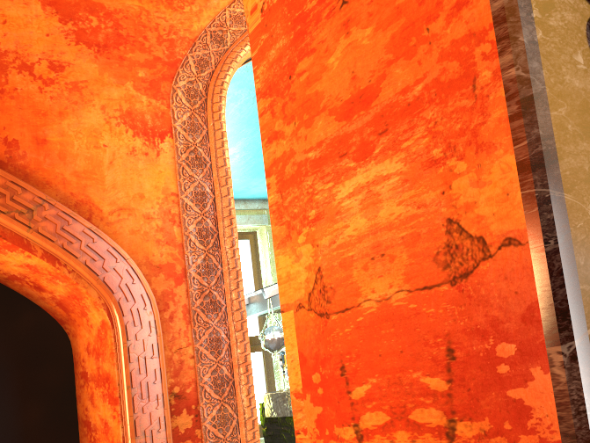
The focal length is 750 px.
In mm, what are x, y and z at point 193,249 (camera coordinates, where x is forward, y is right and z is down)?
(4404, -528, 154)

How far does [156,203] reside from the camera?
173 inches

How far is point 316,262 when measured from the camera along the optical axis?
2.06m

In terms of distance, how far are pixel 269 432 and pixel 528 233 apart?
9.55 meters

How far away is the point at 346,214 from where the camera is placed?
6.28 feet

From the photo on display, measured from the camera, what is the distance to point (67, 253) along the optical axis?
411cm

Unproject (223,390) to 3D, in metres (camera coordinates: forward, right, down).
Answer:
(4.29, -0.35, 0.92)

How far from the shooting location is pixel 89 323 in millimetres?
4418

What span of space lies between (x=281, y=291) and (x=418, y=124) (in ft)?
2.60

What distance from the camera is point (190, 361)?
4278 mm

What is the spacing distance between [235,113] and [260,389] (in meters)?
5.54

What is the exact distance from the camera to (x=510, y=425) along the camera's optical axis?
1383mm

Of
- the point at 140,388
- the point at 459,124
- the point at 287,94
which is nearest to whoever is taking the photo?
the point at 459,124

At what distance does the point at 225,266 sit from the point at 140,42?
1349mm

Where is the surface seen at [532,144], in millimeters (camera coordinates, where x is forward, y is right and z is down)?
(1339, 431, -145)

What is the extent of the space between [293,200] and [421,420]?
0.78 metres

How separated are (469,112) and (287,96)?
2.64ft

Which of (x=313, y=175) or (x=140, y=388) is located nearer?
(x=313, y=175)

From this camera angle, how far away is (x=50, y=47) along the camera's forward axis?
14.3 feet

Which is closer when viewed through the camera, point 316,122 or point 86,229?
point 316,122

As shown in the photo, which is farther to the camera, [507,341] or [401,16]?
[401,16]

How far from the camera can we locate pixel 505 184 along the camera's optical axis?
4.56ft

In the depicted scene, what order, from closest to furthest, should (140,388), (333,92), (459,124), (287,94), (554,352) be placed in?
(554,352), (459,124), (333,92), (287,94), (140,388)
